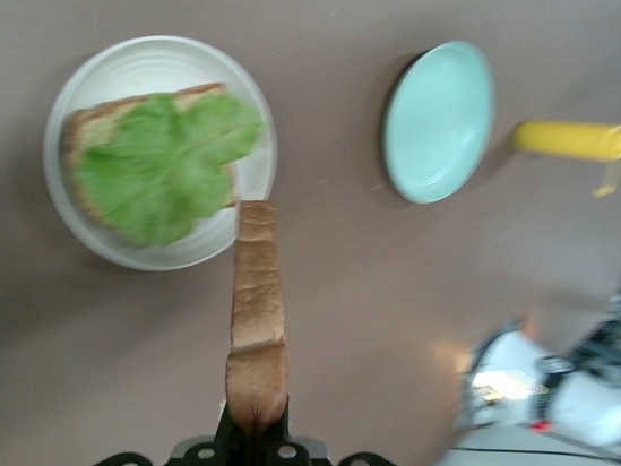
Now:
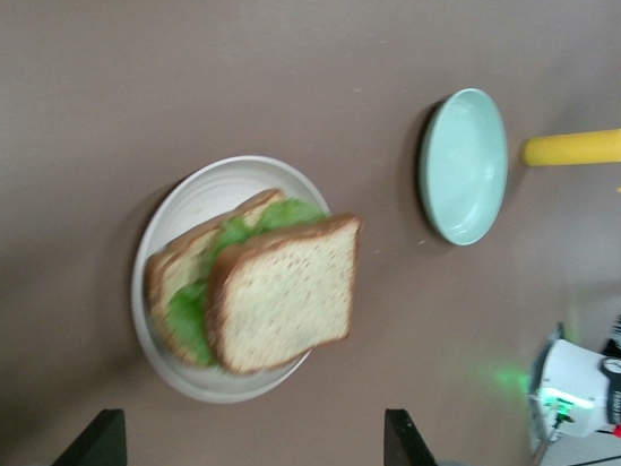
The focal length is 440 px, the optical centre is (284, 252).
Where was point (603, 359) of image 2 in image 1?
[548, 356]
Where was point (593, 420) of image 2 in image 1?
[517, 412]
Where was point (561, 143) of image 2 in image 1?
[554, 129]
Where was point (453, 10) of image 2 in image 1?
out of view
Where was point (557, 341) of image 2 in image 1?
[510, 332]
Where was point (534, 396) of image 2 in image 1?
[467, 378]
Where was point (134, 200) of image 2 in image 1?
[68, 52]
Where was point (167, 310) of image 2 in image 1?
[80, 162]
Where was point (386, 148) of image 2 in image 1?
[354, 81]
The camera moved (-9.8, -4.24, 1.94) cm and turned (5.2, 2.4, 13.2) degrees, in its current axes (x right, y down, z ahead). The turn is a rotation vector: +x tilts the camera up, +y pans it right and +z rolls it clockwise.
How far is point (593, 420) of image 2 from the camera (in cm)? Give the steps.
Match in image 1: (517, 412)
Lens distortion: small
With the camera's turn undone = (517, 412) rotated by (-5.2, -2.4, -13.2) degrees = (536, 397)
Parallax in x = 536 - 593 = -57 px
Pixels from centre = 536 - 284 = 252 px
Depth = (focal length * move right - pixels from centre * move ahead) / parallax = (440 * (-9.8) - 252 * 1.94) / (-57) = (-4312 - 488.88) / (-57) = -4800.88 / (-57) = 84.2 cm
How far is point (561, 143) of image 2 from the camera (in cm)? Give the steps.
Match in image 1: (554, 129)
Lens distortion: small
With the camera's turn undone = (554, 129) rotated by (-5.2, -2.4, -13.2) degrees = (494, 120)
Parallax in x = 494 - 561 = -67 px
Pixels from centre = 494 - 284 = 210 px
Depth = (focal length * move right - pixels from centre * move ahead) / parallax = (440 * (-9.8) - 210 * 1.94) / (-67) = (-4312 - 407.4) / (-67) = -4719.4 / (-67) = 70.4 cm
